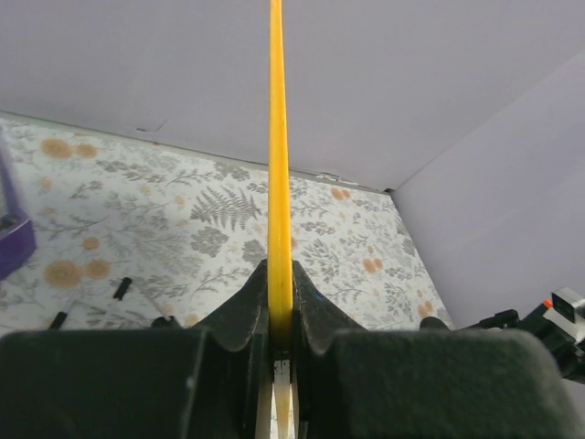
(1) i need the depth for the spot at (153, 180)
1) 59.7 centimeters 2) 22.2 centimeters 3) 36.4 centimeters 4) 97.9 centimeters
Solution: 1
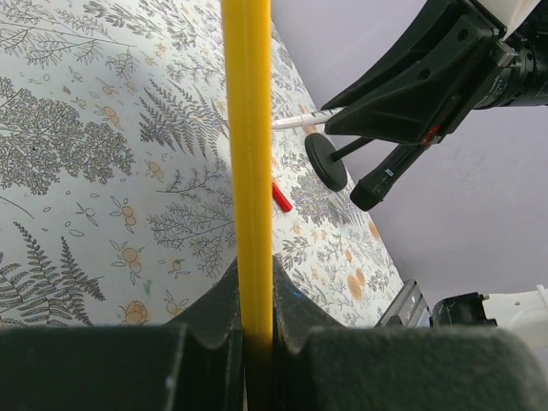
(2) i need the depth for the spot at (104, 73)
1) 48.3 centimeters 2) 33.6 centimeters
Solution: 2
